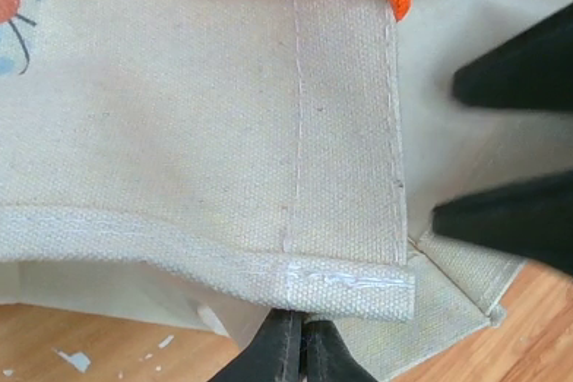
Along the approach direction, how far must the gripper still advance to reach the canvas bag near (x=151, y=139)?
0.8 inches
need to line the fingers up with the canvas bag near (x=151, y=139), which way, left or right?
Left
